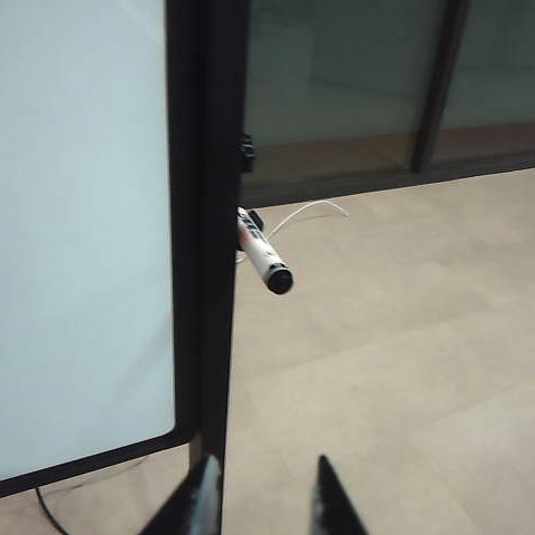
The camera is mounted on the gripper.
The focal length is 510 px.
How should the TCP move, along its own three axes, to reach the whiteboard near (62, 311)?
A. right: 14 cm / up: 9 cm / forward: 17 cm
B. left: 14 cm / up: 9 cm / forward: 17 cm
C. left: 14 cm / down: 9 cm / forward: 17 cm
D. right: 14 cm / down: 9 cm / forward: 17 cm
C
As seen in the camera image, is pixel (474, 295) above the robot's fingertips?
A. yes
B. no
A
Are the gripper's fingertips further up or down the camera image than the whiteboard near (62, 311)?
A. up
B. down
B
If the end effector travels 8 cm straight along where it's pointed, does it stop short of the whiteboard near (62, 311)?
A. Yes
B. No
A
